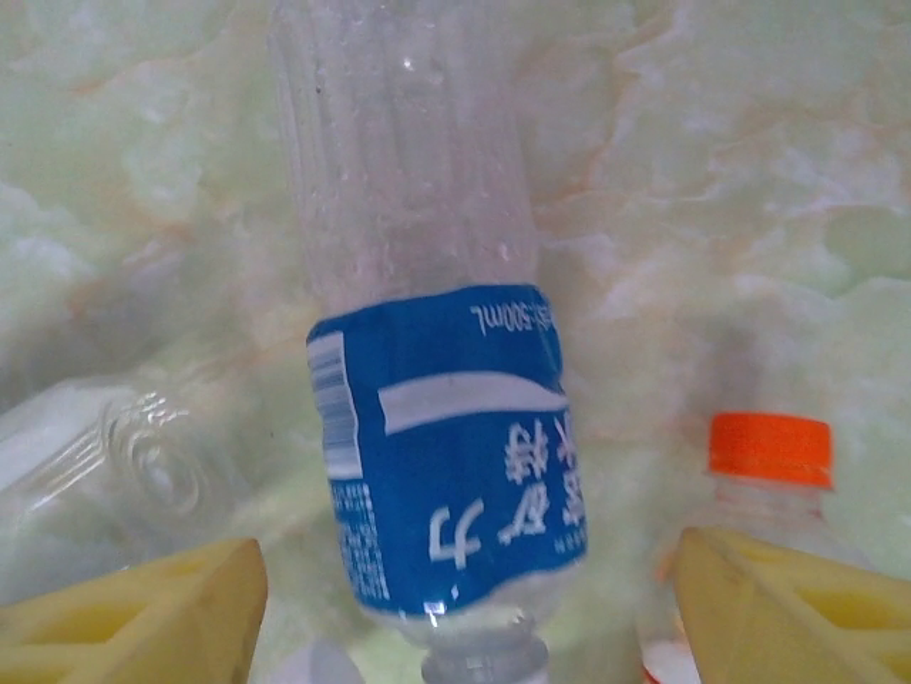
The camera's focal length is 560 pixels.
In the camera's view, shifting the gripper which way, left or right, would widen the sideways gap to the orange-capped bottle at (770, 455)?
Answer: Left.
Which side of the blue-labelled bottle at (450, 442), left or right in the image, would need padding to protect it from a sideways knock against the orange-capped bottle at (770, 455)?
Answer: Right.
